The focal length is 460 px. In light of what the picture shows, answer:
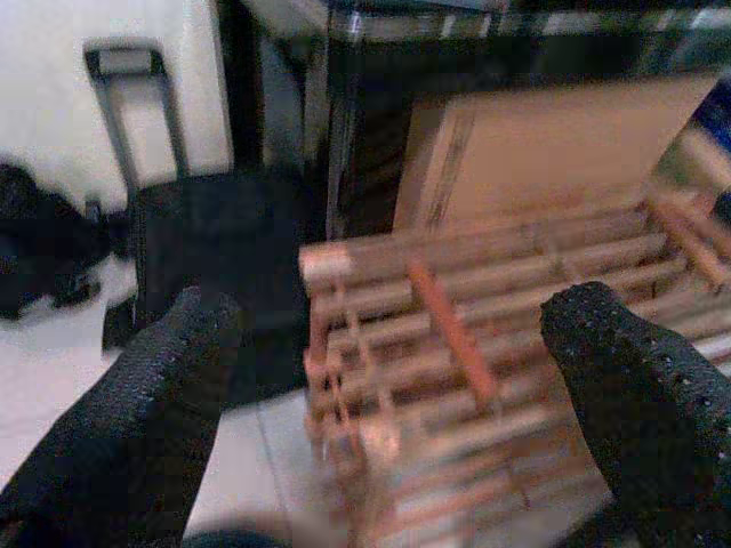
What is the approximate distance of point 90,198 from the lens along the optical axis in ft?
3.426

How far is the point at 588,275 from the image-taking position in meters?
0.569

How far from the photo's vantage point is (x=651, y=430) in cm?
6.8

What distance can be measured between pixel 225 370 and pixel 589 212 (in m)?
0.591

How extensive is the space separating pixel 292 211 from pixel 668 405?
2.726 feet

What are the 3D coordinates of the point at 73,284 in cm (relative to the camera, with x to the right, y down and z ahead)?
(-59.4, 3.3, 94.0)

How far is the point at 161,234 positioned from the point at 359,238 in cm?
45.3

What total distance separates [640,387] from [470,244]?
46.8 cm

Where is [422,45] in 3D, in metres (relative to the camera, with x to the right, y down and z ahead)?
(0.050, -0.195, 0.400)

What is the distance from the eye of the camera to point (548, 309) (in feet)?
0.330

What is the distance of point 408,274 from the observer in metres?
0.461

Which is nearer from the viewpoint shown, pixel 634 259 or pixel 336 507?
pixel 634 259

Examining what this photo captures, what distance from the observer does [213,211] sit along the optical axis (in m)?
0.854

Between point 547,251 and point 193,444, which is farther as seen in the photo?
point 547,251

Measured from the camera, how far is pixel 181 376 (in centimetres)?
7.1

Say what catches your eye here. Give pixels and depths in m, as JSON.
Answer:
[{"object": "wooden rack", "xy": [458, 330], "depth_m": 0.398}]

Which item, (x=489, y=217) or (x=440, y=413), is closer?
(x=440, y=413)

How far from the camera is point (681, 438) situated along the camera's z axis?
2.45 inches
